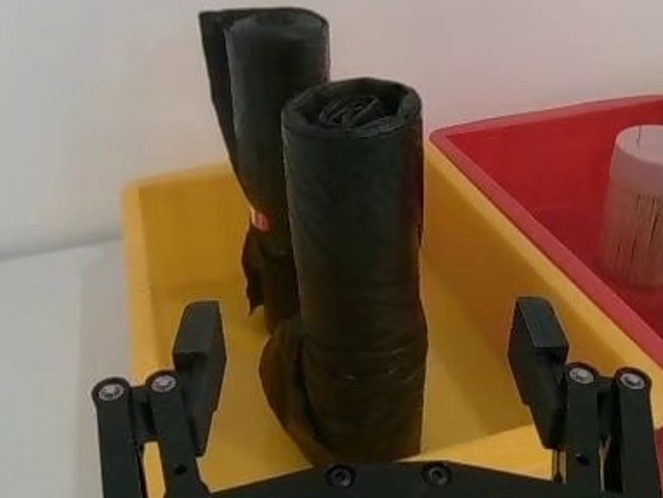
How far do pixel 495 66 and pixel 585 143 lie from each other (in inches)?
3.45

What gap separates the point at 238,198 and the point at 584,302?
0.220 m

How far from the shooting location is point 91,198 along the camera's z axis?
48.0 centimetres

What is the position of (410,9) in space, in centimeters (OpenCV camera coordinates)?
(5.2, -15.7, 44.7)

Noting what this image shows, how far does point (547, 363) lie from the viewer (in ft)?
0.530

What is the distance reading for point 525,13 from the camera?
468mm

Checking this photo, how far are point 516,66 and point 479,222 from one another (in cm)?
17.4

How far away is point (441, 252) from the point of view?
43.1 centimetres

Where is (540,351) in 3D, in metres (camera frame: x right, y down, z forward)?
(0.051, 0.025, 0.163)

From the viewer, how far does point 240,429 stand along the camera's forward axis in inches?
13.45

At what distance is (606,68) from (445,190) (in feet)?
0.658

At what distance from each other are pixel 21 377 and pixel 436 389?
9.09 inches

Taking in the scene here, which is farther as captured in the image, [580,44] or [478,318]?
[580,44]

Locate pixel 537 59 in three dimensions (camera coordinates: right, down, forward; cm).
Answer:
(14.9, -13.7, 48.9)

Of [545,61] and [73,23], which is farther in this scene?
[545,61]

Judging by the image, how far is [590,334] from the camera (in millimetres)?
287

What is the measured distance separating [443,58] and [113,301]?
0.275 m

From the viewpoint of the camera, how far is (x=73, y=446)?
13.61 inches

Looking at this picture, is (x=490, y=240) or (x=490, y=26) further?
(x=490, y=26)

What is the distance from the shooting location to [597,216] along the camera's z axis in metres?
0.500

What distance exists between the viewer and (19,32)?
16.11 inches
